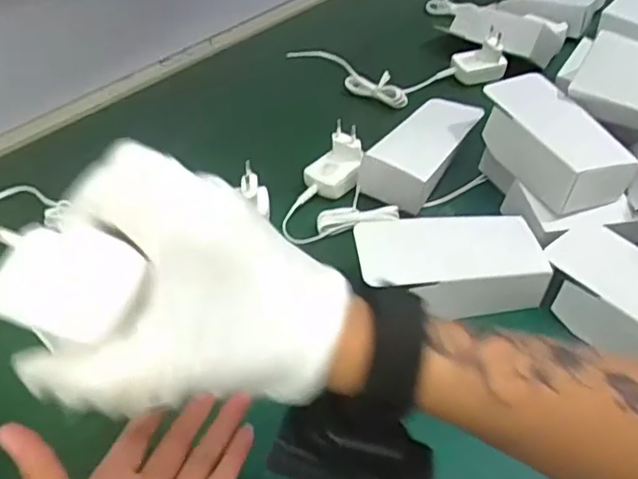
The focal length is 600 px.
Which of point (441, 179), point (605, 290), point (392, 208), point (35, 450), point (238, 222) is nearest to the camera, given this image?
point (238, 222)

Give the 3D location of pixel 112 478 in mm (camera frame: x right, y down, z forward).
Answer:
(-105, 121, 304)

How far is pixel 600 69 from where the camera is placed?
563 mm

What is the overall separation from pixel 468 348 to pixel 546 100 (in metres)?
0.38

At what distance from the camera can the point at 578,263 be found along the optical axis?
0.51 m

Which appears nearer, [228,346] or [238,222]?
[228,346]

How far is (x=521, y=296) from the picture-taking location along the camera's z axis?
48.5 cm

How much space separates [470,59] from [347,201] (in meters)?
0.30

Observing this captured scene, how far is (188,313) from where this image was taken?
213mm

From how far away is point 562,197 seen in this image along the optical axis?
481mm

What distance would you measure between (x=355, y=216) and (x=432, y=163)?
0.09 meters

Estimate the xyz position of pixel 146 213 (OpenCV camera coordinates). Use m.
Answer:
(-0.064, -0.010, 0.221)

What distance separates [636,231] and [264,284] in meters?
0.45

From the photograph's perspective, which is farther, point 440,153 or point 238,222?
point 440,153

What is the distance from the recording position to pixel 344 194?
0.57 metres

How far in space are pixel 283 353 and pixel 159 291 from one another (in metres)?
0.05

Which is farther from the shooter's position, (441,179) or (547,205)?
(441,179)

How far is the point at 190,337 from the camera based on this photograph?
21.3 centimetres

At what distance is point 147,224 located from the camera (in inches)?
8.65

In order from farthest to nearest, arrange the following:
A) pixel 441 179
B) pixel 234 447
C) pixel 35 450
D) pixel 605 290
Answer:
pixel 441 179 → pixel 605 290 → pixel 234 447 → pixel 35 450

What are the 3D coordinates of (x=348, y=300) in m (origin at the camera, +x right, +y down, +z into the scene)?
(0.012, 0.025, 0.242)

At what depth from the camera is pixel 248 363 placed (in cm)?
21.8

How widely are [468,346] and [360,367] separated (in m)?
0.05
